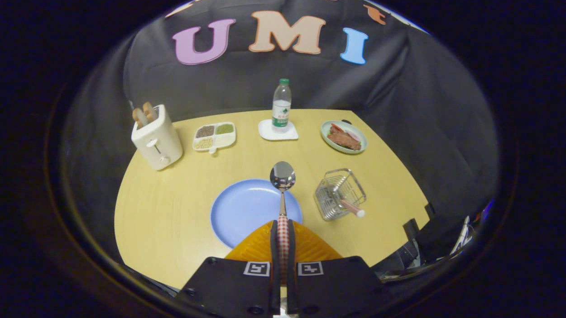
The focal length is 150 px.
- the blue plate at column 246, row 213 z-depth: 0.309 m
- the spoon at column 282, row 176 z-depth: 0.191 m
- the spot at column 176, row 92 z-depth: 0.530 m
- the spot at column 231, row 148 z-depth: 0.471 m
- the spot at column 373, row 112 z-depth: 0.850 m
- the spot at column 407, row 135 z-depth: 0.658 m
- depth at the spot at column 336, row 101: 0.782 m
